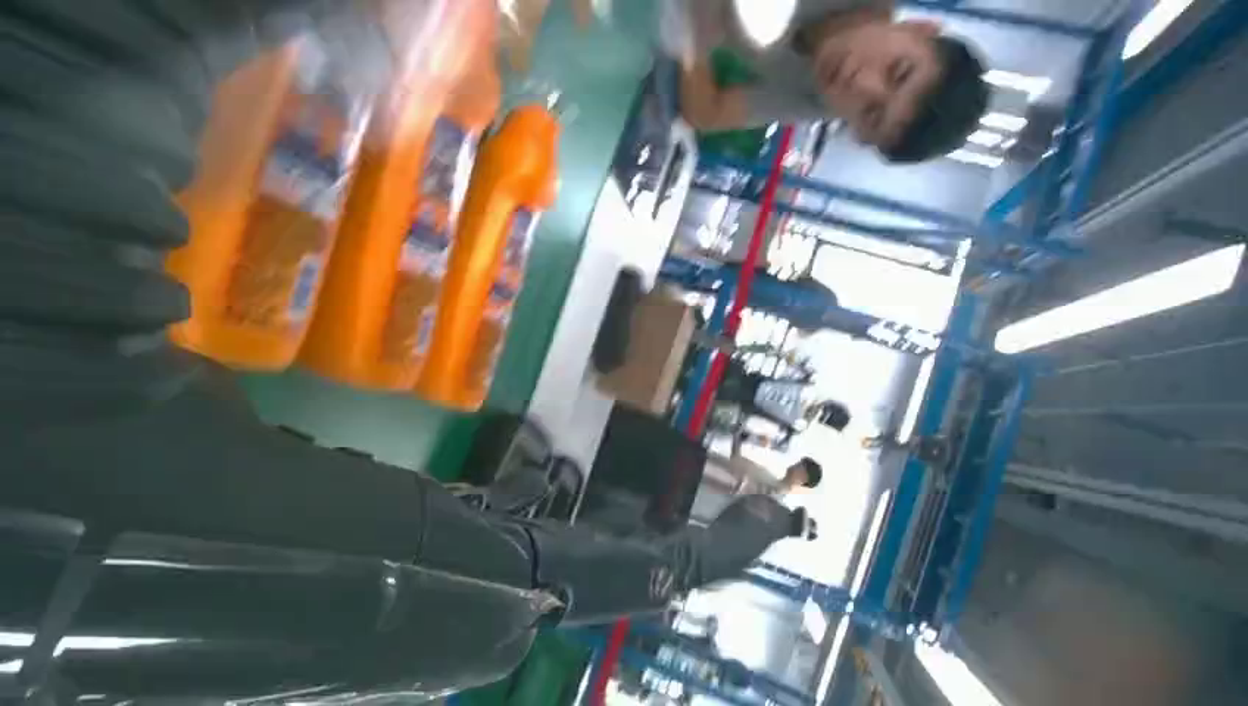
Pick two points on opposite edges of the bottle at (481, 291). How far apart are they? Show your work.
Actual size ≈ 26.6 cm
Endpoints: (449, 404), (536, 106)
Size in the image = √((536 − 449)² + (404 − 106)²) = 310 px
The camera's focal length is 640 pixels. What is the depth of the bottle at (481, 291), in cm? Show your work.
Depth = focal length × actual size ÷ size in the image = 640 × 26.6 ÷ 310 = 54.9 cm
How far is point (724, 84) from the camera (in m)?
1.114
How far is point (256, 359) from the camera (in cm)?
29.4
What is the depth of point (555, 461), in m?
0.920
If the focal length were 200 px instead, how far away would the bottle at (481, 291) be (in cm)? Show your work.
Depth = focal length × actual size ÷ size in the image = 200 × 26.6 ÷ 310 = 17.2 cm
